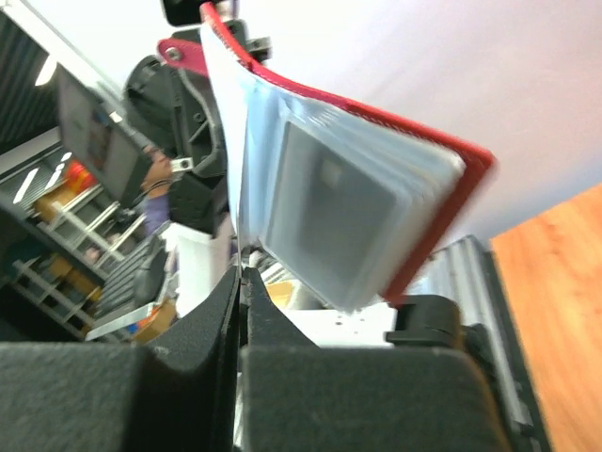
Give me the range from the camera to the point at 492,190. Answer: 69 cm.
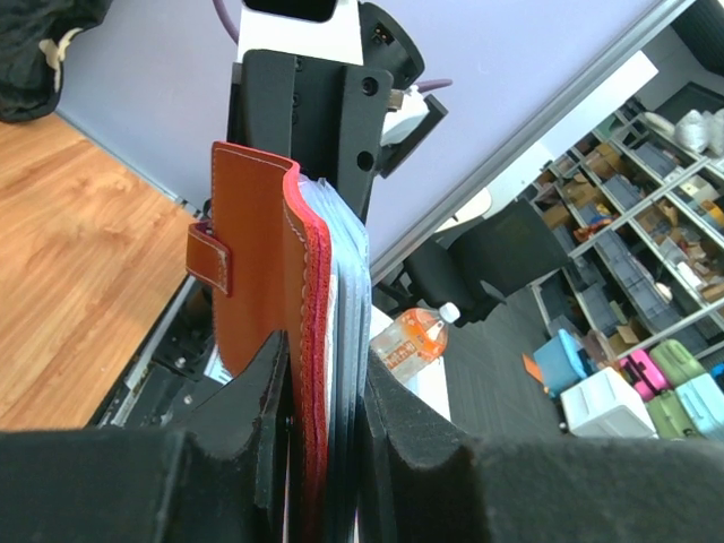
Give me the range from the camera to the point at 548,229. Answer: 267 cm.
